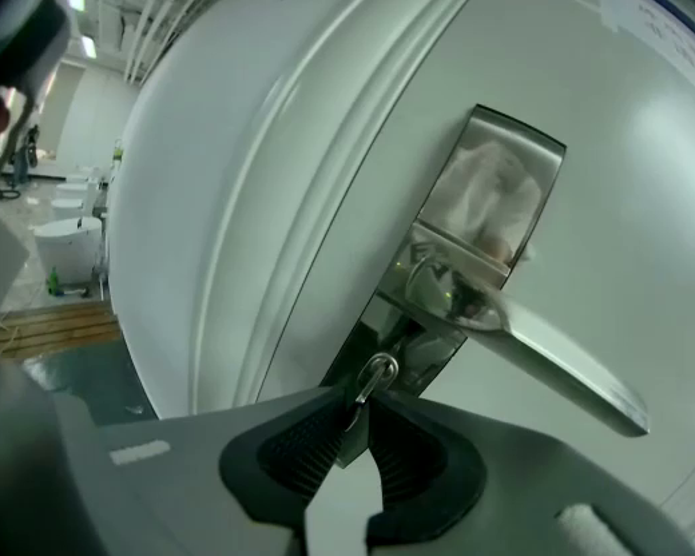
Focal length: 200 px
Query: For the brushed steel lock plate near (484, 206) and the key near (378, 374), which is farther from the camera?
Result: I'd go with the key.
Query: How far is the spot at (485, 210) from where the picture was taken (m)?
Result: 0.099m, roughly.
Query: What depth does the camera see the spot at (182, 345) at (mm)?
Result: Maybe 282mm.
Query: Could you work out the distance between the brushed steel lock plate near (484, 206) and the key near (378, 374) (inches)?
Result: About 5.0in apart.
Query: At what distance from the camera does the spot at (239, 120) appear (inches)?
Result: Its depth is about 8.2in.
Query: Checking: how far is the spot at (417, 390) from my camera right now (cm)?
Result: 11.6cm.
